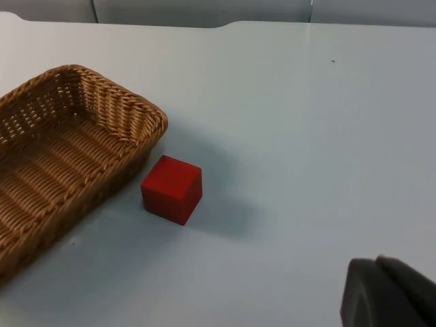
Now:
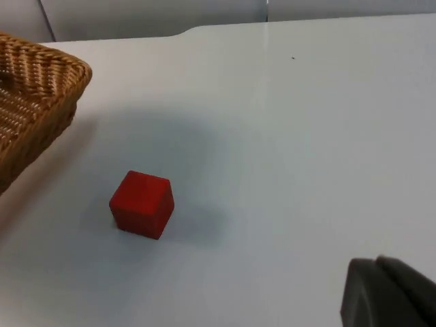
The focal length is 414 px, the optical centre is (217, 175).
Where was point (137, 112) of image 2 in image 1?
[173, 99]
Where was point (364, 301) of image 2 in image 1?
on the gripper
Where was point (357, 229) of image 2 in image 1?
[384, 238]
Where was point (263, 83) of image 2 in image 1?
[301, 83]
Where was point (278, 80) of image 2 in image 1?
[317, 82]
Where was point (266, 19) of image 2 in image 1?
[309, 20]
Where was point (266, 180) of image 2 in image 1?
[296, 179]
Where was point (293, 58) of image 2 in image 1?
[333, 61]
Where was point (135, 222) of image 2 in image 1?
[163, 206]
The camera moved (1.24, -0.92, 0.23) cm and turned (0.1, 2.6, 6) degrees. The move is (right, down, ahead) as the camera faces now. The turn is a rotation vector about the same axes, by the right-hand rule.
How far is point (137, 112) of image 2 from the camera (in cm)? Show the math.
In image 1: (173, 99)
Lens distortion: small
Without the rotation = (173, 99) rotated by (-0.1, -2.6, -6) degrees = (146, 105)
Shift in x = 146 - 137 = 9 px, too small to triangulate
Depth by eye ~ 59.9 cm
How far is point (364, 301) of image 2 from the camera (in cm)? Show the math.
In image 1: it moves with the camera, so can't triangulate
Depth by eye ~ 10.2 cm
